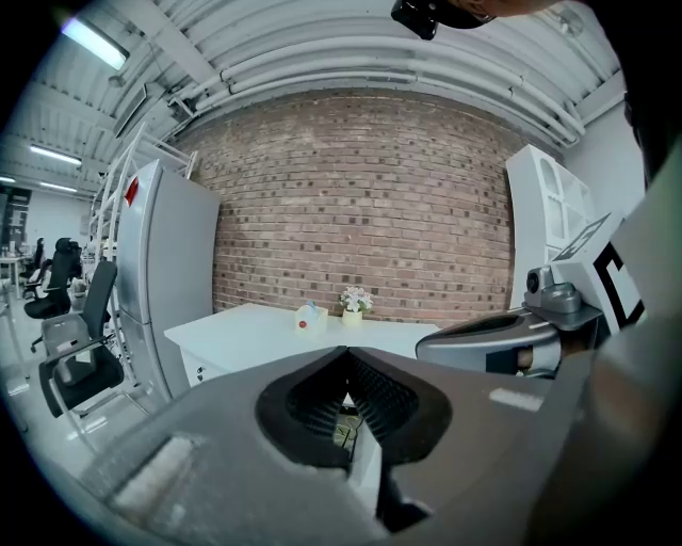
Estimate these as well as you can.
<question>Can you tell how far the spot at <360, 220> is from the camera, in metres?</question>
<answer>0.906 metres.</answer>
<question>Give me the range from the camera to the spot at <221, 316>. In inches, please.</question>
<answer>26.9 inches.</answer>
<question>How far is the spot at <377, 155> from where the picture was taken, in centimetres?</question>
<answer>87.6 centimetres.</answer>
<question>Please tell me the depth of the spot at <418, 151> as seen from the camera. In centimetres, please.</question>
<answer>84.7 centimetres.</answer>
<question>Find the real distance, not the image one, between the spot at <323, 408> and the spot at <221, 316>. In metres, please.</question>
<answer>0.881 metres.</answer>
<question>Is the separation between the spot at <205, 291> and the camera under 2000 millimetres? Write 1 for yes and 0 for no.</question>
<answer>1</answer>
